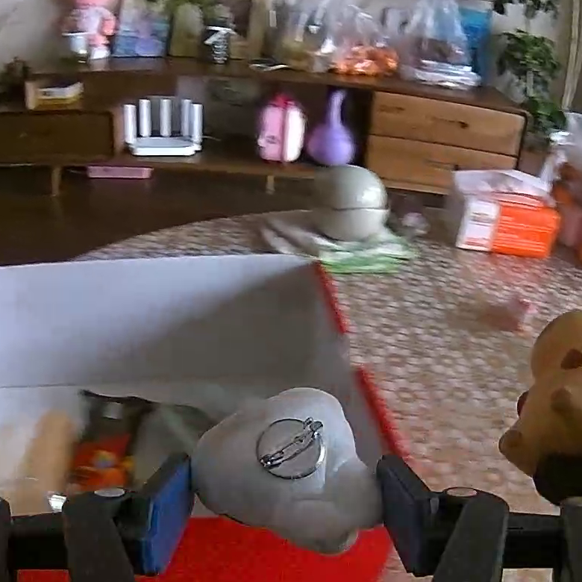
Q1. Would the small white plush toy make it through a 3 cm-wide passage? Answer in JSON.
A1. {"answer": false}

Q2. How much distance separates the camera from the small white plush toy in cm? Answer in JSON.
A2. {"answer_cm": 14.1}

